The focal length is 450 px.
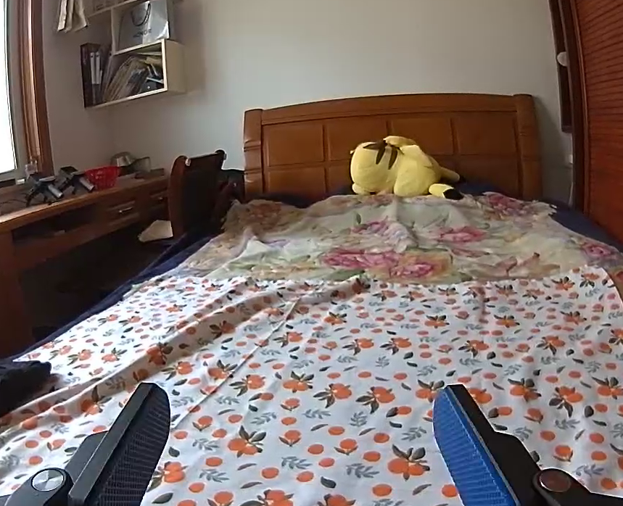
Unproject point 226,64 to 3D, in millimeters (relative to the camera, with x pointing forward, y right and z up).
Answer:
(2260, -437, 992)

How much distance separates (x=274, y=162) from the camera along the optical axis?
2207 mm

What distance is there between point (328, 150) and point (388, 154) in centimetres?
29.5

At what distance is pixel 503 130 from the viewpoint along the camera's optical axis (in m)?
1.997

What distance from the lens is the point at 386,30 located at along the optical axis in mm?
2040

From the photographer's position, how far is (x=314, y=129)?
2168 mm

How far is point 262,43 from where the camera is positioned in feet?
7.197

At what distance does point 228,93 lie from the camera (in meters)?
2.280

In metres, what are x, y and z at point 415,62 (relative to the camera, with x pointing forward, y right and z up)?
(2.049, 0.493, 0.912)

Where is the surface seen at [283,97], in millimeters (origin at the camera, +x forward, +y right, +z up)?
(2219, -138, 775)

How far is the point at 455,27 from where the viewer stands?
1.961 m

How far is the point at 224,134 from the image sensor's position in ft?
7.607

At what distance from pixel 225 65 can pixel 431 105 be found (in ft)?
3.496

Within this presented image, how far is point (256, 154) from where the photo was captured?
87.30 inches

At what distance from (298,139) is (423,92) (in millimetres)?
645
